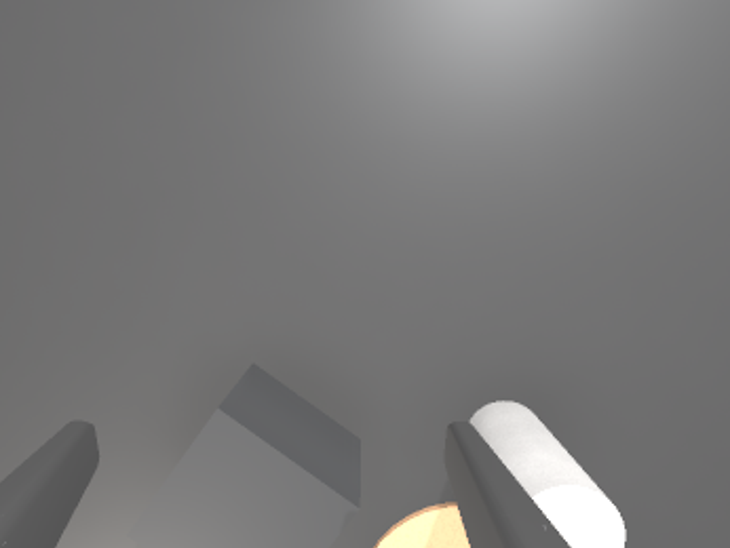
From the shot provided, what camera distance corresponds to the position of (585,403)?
25.6 cm

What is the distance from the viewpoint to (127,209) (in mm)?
246

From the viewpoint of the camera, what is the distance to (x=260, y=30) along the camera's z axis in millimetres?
239

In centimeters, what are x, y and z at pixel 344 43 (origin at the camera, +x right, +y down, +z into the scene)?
(-1.0, -9.9, 24.0)

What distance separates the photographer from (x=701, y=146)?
0.805 feet

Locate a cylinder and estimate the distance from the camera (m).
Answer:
(553,483), 0.176 m

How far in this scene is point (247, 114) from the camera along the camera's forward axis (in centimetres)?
24.3

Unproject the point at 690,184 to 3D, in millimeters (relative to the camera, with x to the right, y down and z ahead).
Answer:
(137, -37, 247)

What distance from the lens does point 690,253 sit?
250 millimetres

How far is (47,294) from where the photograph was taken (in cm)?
24.9

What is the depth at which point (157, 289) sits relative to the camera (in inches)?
9.83
